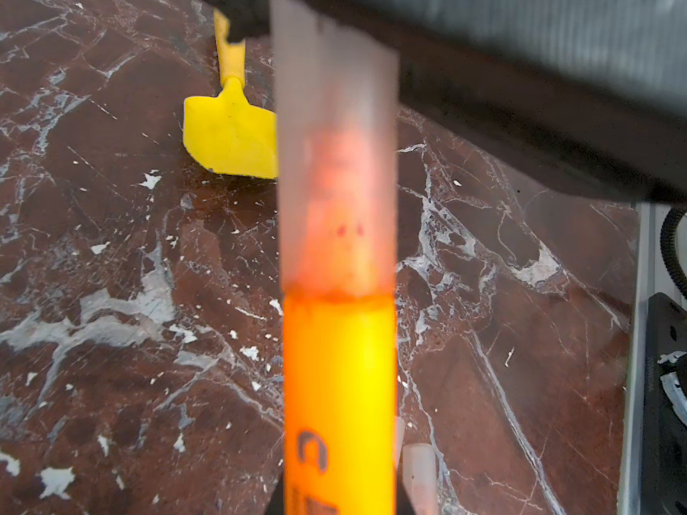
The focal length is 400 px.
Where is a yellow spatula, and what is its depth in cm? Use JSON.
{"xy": [228, 127], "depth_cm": 26.8}
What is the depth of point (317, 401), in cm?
4.7
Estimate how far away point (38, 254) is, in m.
0.181
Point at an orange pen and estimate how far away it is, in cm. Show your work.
Position in the image: (323, 478)
Edge pixels: (284, 299), (393, 296)
Size in the image = sqrt((393 - 284)**2 + (299 - 296)**2) = 109 px
Actual size ~ 1.3 cm
Depth = focal length * actual size / size in the image = 400 * 1.3 / 109 = 4.8 cm
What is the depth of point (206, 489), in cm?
15.5
